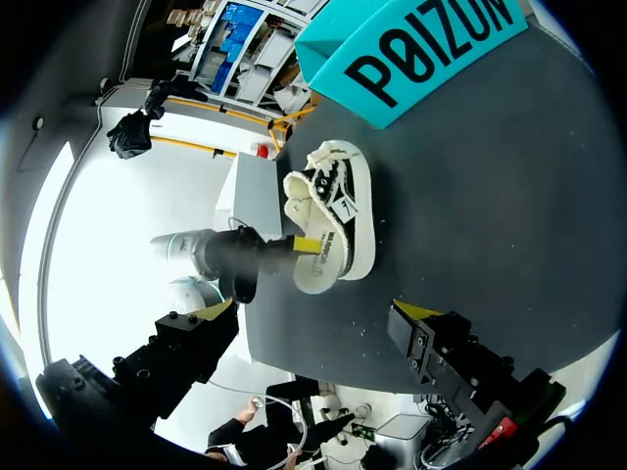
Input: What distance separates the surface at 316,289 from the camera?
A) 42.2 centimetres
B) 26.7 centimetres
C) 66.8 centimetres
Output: B
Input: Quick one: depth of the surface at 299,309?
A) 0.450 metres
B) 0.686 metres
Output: A
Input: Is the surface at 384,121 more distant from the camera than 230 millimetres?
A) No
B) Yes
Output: B
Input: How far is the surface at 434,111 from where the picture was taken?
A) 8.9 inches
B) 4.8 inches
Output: A
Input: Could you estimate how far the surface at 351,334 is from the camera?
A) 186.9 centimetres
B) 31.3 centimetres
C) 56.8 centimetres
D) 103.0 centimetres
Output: B
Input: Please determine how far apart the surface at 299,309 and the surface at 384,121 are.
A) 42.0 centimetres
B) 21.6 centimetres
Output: A
